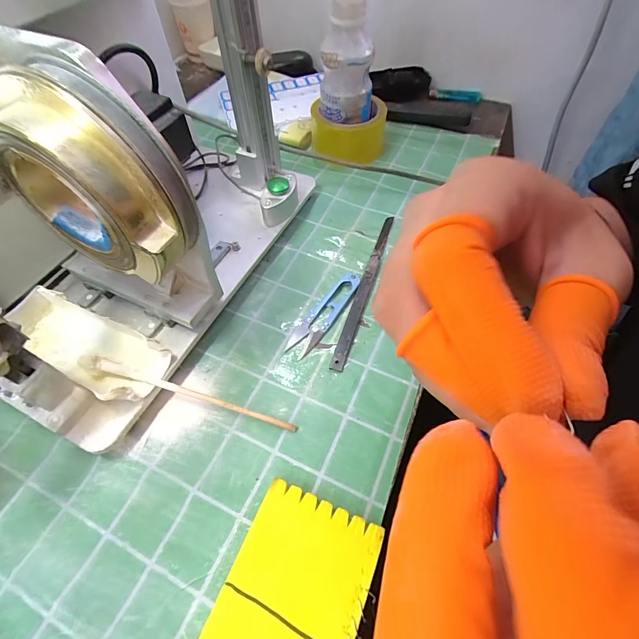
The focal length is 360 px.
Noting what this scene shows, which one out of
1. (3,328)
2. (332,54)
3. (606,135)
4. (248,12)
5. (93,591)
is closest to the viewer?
(3,328)

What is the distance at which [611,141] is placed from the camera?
0.444m

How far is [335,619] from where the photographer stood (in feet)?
0.668

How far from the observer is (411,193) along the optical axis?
435mm

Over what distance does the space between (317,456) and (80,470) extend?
0.176 m

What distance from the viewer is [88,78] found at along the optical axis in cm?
16.8

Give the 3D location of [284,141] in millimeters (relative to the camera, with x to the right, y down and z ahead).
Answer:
(-47, -241, 481)

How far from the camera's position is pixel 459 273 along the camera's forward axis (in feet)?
0.317

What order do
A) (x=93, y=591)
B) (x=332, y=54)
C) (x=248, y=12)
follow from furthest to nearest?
(x=332, y=54), (x=248, y=12), (x=93, y=591)

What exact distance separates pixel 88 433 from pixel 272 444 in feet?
0.433

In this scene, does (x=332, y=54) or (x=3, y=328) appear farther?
(x=332, y=54)

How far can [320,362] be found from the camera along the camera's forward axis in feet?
1.011

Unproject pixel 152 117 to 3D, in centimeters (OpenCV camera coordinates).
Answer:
(-14.9, -18.0, 31.6)

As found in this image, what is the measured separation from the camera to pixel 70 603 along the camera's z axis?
21.8 centimetres

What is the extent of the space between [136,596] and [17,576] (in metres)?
0.080

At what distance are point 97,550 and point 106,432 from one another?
2.94 inches

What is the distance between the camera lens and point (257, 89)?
1.093 feet

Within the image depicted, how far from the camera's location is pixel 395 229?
0.394m

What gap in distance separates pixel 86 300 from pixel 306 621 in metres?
0.298

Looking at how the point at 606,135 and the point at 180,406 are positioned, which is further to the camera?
the point at 606,135

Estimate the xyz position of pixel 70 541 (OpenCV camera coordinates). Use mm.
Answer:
(-167, 149, 238)

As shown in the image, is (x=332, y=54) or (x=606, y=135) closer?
(x=332, y=54)

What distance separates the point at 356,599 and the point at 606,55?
2.116ft
